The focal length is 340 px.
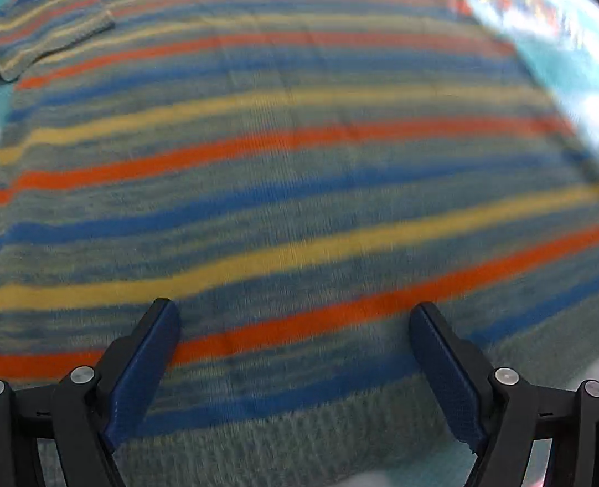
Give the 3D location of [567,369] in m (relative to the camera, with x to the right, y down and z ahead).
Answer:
(0.113, 0.056, 0.104)

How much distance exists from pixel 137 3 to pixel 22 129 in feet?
0.455

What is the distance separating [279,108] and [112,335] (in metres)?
0.117

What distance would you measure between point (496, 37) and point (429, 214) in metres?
0.203

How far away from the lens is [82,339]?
0.096 meters

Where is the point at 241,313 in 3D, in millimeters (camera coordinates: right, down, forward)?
(-19, 23, 108)

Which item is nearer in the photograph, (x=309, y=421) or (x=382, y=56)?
(x=309, y=421)

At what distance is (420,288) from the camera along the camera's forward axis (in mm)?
117

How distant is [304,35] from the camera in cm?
17.5

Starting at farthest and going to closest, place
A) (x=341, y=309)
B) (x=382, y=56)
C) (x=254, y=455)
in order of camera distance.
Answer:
(x=382, y=56)
(x=341, y=309)
(x=254, y=455)

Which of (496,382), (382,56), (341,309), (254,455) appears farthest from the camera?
(382,56)

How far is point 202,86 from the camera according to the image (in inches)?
5.82

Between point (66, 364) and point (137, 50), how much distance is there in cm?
16.9

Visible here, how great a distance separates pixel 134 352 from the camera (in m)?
0.079

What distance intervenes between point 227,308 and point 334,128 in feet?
0.292

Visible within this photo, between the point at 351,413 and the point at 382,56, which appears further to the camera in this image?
the point at 382,56

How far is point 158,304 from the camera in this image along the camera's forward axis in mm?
99

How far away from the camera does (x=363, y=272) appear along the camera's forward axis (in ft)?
0.386

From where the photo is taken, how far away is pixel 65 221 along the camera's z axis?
112 mm

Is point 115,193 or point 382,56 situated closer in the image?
point 115,193

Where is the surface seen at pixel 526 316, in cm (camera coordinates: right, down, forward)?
(9.1, 3.1, 11.3)

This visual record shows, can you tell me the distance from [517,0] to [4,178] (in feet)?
1.715

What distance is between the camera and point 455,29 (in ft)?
0.671
